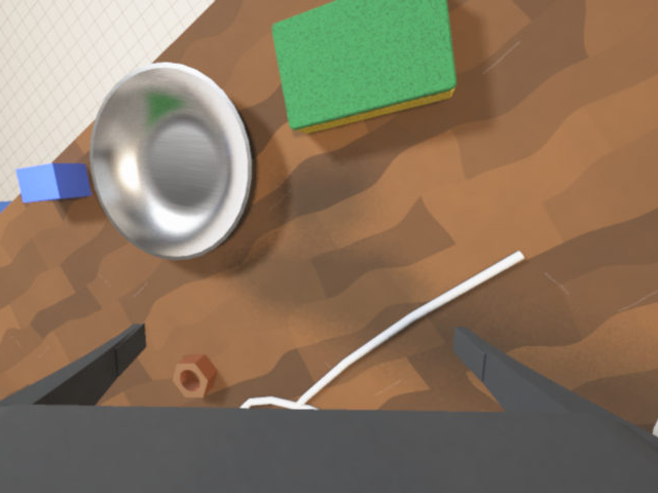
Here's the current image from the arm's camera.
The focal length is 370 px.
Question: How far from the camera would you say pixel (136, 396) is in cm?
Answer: 34.9 cm

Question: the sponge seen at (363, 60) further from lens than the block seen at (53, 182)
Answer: no

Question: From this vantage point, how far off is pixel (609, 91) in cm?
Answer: 21.9 cm

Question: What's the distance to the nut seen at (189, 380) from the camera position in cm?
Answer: 32.0 cm

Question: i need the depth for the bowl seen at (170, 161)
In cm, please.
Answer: 28.5 cm

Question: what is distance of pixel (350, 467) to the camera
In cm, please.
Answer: 4.1 cm

